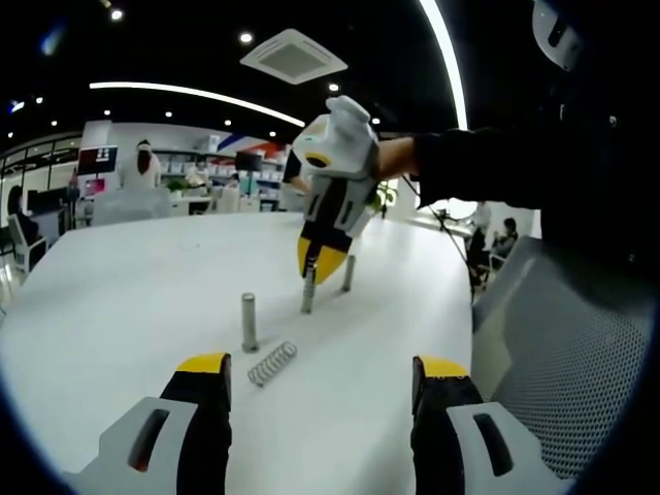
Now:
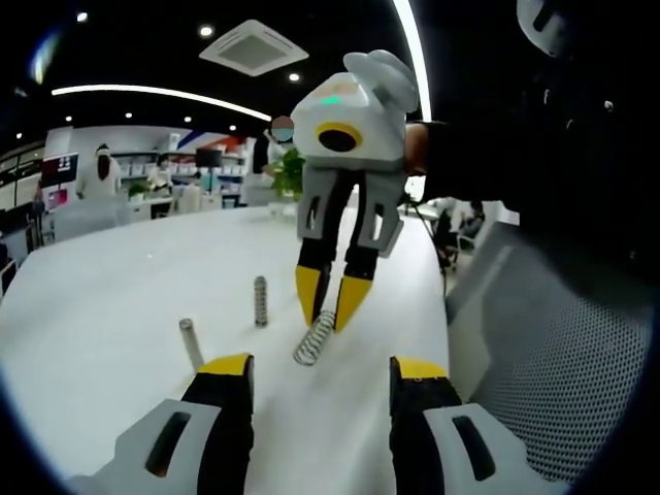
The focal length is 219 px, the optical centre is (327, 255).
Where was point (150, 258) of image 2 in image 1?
[193, 249]
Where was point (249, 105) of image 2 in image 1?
[288, 112]
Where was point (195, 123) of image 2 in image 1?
[235, 127]
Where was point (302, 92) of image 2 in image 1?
hidden
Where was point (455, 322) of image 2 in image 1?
[480, 330]
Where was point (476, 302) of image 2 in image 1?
[500, 312]
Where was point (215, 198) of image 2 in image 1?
[253, 201]
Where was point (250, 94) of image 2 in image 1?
[289, 101]
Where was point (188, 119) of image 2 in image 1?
[228, 122]
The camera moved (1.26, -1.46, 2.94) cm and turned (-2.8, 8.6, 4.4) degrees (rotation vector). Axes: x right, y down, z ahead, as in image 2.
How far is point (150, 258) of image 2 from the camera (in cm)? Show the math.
Match in image 1: (193, 249)
Lens distortion: too large to triangulate
Estimated depth ≈ 37.8 cm
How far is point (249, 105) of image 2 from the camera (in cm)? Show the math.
Match in image 1: (288, 112)
Lens distortion: too large to triangulate
Estimated depth ≈ 351.4 cm
